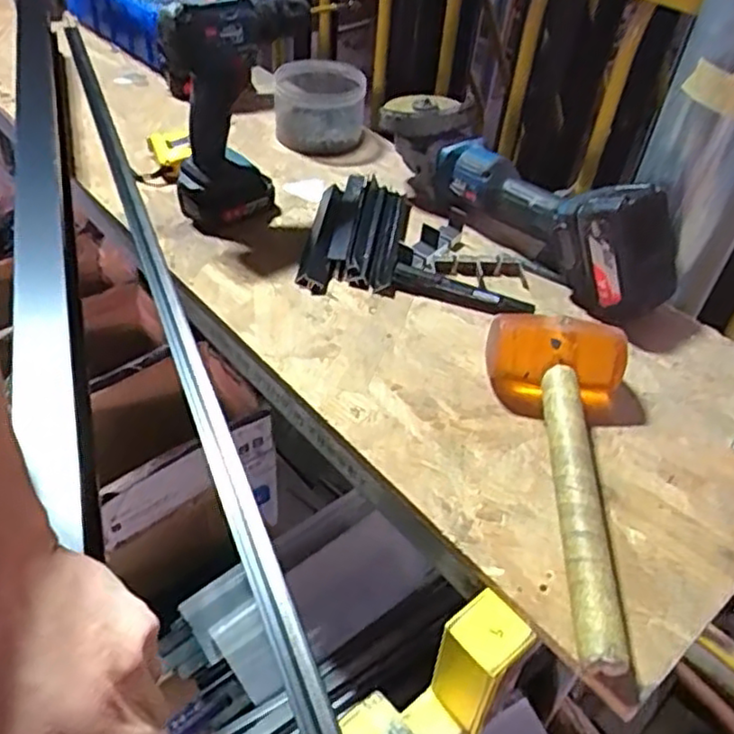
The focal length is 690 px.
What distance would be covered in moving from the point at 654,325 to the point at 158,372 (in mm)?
809

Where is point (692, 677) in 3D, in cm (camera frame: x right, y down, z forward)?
(55.0, 52.5, 116.4)

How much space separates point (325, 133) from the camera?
2.905 feet

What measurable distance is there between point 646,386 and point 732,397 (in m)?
0.076

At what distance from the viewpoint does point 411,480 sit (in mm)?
514

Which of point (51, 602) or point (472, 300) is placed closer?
point (51, 602)

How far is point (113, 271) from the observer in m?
1.415

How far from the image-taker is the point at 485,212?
749 mm

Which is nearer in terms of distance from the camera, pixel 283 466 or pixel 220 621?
pixel 220 621

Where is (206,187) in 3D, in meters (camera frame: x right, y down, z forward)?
(-0.170, -0.190, 0.725)

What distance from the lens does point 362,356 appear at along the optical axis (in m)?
0.608

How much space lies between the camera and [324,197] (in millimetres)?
829

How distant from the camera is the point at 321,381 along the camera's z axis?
587 mm

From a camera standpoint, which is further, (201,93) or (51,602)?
(201,93)

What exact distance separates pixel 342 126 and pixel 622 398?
0.537m

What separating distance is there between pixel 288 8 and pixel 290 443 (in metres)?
0.619

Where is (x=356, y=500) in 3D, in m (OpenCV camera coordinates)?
(-0.014, 0.185, 0.958)

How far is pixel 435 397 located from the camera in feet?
1.892

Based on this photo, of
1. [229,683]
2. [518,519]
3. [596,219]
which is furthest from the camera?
[229,683]

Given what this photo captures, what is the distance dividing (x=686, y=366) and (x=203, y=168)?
51.4 centimetres

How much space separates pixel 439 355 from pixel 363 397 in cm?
8.5

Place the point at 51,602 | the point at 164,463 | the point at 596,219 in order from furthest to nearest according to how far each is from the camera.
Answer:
the point at 164,463 → the point at 596,219 → the point at 51,602

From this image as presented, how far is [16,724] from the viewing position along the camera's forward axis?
260 mm
